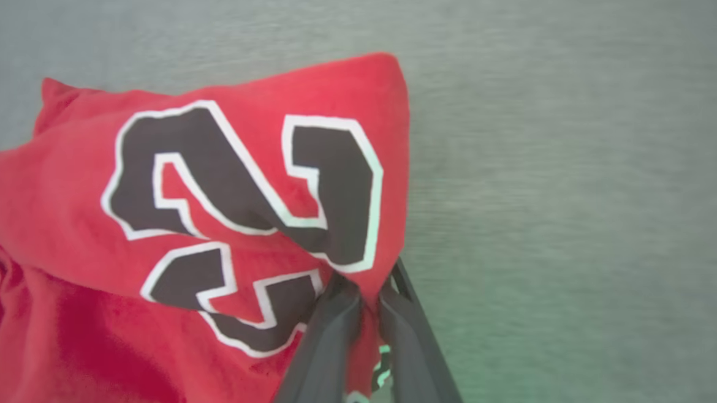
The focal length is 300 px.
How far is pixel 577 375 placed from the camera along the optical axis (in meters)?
0.12

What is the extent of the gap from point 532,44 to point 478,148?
0.214ft

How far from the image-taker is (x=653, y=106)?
0.440ft

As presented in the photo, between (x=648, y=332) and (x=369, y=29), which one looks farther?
(x=369, y=29)

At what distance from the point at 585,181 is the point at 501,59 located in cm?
7.2

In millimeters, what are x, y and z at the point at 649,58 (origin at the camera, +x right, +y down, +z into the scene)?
(144, -71, 140)

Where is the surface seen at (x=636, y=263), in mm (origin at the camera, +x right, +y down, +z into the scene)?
(117, 26, 120)

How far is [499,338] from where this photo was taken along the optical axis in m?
0.12

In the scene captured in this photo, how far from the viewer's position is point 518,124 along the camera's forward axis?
139 mm

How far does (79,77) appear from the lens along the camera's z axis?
0.19 metres

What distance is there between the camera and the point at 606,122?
13.5 cm

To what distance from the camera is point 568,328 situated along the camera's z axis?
0.12 meters

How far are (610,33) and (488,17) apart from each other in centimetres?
6.2

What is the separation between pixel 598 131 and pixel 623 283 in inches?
2.69

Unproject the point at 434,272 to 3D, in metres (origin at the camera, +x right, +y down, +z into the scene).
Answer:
(0.033, 0.031, 0.131)

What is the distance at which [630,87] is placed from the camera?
13.7 centimetres

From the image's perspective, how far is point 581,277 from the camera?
0.12 meters

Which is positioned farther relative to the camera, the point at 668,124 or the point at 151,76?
the point at 151,76

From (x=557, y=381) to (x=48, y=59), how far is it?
1.183 ft

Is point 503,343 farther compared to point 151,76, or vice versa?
point 151,76

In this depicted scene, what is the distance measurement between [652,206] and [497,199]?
0.219 feet
